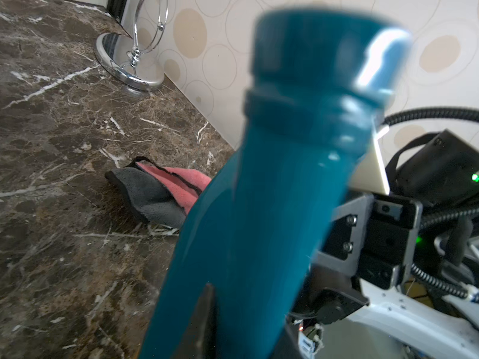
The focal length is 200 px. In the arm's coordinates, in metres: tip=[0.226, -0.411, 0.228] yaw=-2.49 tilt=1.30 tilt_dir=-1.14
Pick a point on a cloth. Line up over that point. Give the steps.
Cloth: at (163, 192)
Going straight down, the gripper lands at: (110, 342)
Offset right in the picture: about 0.002 m
Offset up in the picture: about 0.174 m
Picture right, in the arm's axes = (cos(yaw), sin(yaw)) = (cos(-2.49), sin(-2.49)) = (-0.795, -0.606)
Picture up, in the arm's axes = (-sin(yaw), cos(yaw)) = (0.606, -0.795)
Move = offset right * picture right + offset up * picture up = 0.002 * (-0.795, -0.606) + 0.174 * (0.606, -0.795) = (0.104, -0.140) m
Target = tip + move = (0.226, -0.411) + (0.104, -0.140) = (0.330, -0.551) m
Length of the move = sqrt(0.104^2 + (-0.140)^2) = 0.174 m
Lined up already (within 0.02 m)? 0.174 >= 0.02, so no
